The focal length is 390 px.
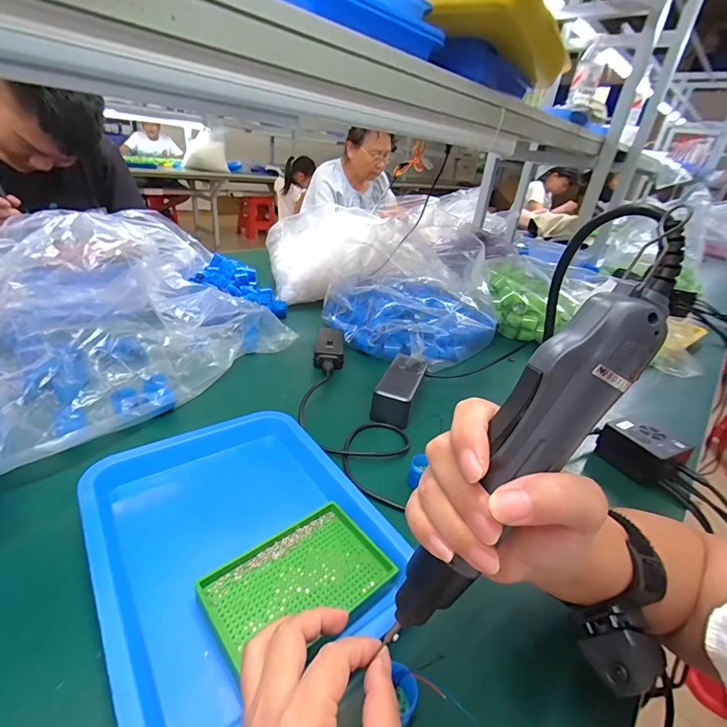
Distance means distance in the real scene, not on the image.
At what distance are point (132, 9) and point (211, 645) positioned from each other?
468 millimetres

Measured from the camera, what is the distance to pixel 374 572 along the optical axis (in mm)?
332

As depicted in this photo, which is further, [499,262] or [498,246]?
[498,246]

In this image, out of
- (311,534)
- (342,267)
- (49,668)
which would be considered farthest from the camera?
(342,267)

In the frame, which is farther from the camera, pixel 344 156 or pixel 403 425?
pixel 344 156

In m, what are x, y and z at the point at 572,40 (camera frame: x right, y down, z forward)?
(0.905, -1.399, 1.692)

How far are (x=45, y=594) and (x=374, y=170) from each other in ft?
5.526

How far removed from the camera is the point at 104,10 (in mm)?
269

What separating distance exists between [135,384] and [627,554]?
53.4 centimetres

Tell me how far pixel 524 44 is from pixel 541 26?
0.035 m

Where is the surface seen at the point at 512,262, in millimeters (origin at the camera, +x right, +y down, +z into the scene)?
(378, -256, 998)

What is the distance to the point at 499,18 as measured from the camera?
0.554 meters

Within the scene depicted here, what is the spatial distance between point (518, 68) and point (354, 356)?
0.596 metres

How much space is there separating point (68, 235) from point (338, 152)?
142.4 centimetres

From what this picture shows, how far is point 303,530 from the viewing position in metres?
0.359

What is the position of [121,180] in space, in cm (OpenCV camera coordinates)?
(-64.9, -49.0, 102.5)

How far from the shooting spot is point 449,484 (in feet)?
0.636

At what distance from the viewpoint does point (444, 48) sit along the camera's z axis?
547 mm

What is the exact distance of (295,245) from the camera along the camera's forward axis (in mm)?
1002

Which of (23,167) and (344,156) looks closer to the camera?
(23,167)

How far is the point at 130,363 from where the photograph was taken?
473 mm

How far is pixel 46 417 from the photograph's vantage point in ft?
1.320

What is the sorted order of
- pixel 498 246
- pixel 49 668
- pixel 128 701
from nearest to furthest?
pixel 128 701 → pixel 49 668 → pixel 498 246
